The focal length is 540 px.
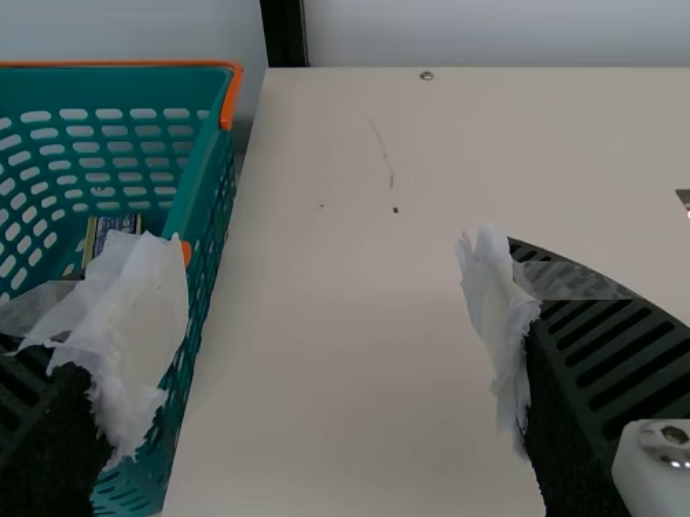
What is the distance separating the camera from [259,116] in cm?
49.8

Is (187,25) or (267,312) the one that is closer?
(267,312)

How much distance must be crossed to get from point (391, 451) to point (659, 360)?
0.23 metres

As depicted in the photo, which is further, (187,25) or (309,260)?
(187,25)

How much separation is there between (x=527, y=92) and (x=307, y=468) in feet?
1.32

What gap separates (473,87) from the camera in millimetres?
520

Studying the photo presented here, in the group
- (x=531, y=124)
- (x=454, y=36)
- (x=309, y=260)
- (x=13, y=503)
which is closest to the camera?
(x=13, y=503)

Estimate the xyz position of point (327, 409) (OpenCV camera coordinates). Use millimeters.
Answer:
(-10, 87, 312)

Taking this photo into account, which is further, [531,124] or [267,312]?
[531,124]

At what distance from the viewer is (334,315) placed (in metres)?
0.35

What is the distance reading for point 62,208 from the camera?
573 millimetres

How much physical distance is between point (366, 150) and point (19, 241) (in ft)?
1.12

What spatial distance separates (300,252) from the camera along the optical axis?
1.277ft

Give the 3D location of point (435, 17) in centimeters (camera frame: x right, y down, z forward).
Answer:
(9.5, -25.5, 55.9)

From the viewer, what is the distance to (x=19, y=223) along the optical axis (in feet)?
1.70

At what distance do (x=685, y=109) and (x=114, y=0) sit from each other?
580 mm

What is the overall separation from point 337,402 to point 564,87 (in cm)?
39.1

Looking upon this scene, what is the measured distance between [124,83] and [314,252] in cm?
25.7

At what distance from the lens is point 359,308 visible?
356 mm

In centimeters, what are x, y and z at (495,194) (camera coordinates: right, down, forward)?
(12.0, -5.1, 42.2)

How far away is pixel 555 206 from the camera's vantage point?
0.41 metres

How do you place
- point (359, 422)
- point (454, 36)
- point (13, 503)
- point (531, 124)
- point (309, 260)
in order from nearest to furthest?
1. point (13, 503)
2. point (359, 422)
3. point (309, 260)
4. point (531, 124)
5. point (454, 36)

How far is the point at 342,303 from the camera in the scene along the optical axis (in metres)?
0.36
